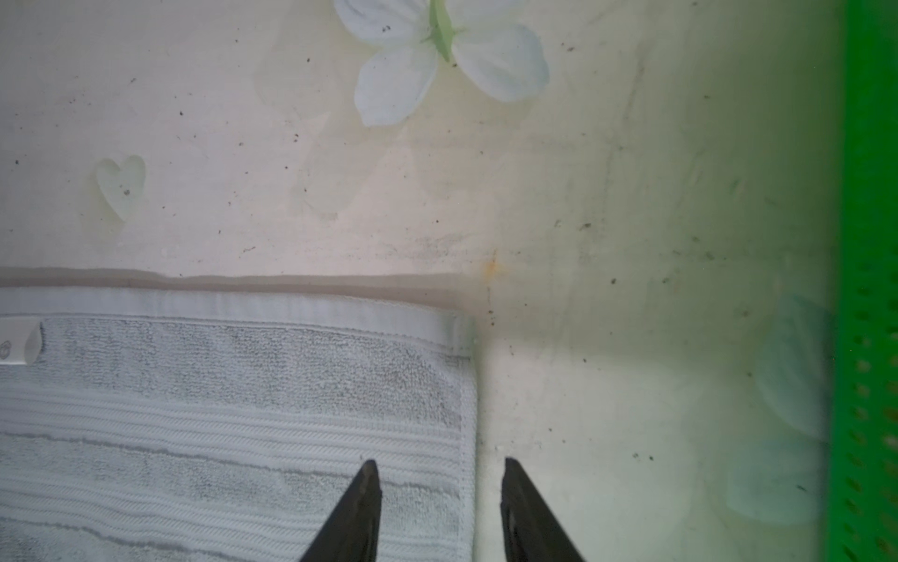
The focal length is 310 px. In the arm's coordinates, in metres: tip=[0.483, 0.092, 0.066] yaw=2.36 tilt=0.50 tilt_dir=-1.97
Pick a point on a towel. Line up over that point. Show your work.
Towel: at (198, 414)
Spot straight below the gripper: (457, 416)
Offset right in the picture ~ -0.139 m
Offset up in the picture ~ -0.009 m
Picture right, in the arm's axes = (cos(yaw), sin(yaw)) = (cos(2.36), sin(2.36)) = (-0.710, 0.704)
Picture up, in the arm's axes = (-sin(yaw), cos(yaw)) = (-0.704, -0.710)
Move = offset right * picture right + offset up * picture up = -0.139 * (-0.710, 0.704) + (-0.009) * (-0.704, -0.710) = (0.105, -0.091) m
New position = tip + move = (0.483, 0.092) + (0.105, -0.091) = (0.588, 0.001) m
Length of the move = sqrt(0.105**2 + (-0.091)**2) = 0.139 m
Already lined up (within 0.02 m)? 0.139 >= 0.02, so no
